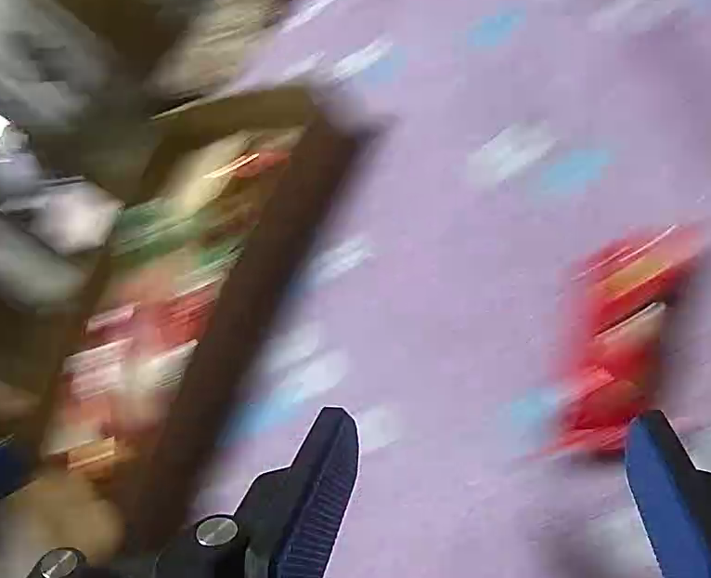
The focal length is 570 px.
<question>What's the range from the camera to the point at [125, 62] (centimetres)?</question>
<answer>That's 278.0 centimetres.</answer>
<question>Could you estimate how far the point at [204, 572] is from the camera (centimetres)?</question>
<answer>I'd estimate 7.2 centimetres.</answer>
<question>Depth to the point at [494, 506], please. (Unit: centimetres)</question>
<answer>Around 15.4 centimetres.</answer>
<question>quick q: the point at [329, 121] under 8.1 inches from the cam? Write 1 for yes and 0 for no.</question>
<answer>0</answer>
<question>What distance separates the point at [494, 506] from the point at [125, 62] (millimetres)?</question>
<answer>I'd say 3207 millimetres.</answer>
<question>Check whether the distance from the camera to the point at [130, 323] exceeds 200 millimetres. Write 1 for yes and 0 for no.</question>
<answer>1</answer>
